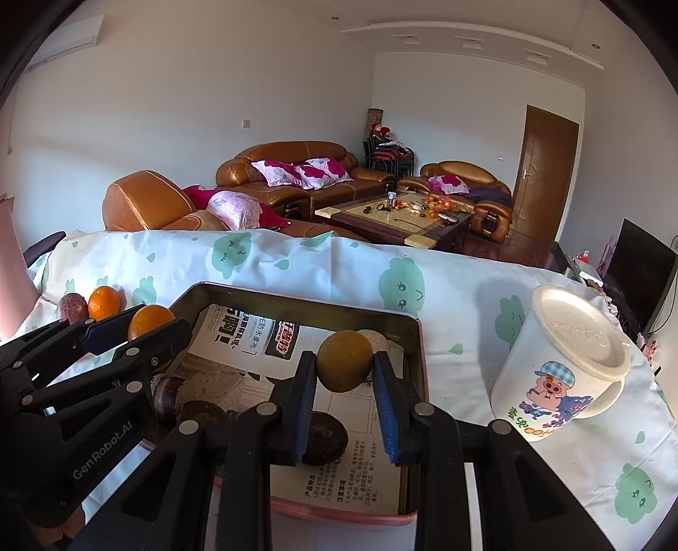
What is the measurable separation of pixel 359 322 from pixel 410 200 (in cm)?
204.6

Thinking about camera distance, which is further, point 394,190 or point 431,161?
point 431,161

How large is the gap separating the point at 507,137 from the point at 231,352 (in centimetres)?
442.1

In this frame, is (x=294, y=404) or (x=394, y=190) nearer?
(x=294, y=404)

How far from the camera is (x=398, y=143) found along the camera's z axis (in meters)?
3.624

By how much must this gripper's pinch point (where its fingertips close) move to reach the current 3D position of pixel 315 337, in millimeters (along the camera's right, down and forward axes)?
(-24, 3, 95)

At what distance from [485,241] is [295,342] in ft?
10.678

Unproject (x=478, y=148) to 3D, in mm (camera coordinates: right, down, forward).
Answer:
(2110, -2223, 3181)

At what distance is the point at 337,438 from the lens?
0.132 metres

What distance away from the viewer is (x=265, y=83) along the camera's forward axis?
2158 mm

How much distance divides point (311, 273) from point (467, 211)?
225.2 cm

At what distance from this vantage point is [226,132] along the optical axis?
6.965 feet

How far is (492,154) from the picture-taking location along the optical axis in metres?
3.104

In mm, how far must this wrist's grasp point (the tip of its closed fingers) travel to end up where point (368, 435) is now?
69

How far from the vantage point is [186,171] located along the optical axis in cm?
197.8

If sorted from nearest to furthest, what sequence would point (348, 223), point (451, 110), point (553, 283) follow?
point (553, 283) < point (348, 223) < point (451, 110)

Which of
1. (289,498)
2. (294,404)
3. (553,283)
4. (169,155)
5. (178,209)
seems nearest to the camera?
(294,404)

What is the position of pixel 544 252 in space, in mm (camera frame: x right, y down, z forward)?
(2987, -580, 2949)

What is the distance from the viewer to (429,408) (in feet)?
0.247

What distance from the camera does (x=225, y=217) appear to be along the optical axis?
3.858ft

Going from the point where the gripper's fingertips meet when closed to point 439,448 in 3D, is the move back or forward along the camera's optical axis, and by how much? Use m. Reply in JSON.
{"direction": "back", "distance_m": 0.072}

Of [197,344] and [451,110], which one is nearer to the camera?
[197,344]

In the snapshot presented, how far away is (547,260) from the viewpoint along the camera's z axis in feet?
8.855

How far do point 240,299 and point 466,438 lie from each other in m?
0.206

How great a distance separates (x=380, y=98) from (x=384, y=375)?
4.941 meters

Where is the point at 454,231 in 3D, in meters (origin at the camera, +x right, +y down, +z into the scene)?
(0.791, -0.427, 1.684)

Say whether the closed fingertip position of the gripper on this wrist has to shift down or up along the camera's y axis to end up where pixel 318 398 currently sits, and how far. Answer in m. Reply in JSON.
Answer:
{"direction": "down", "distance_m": 0.042}
